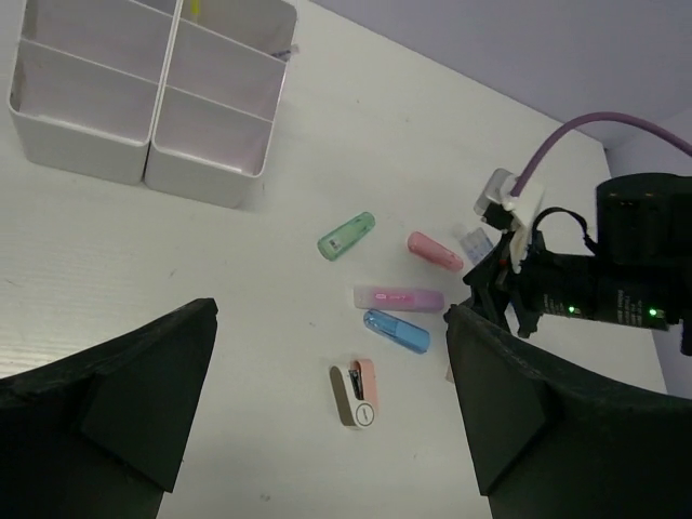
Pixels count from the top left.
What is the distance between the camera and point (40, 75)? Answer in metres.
0.320 metres

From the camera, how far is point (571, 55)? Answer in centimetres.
69.0 centimetres

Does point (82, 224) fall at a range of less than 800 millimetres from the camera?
yes

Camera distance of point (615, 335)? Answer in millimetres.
694 millimetres

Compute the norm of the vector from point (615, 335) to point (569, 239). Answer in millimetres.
175 millimetres

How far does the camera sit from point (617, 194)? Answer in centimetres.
29.7 centimetres

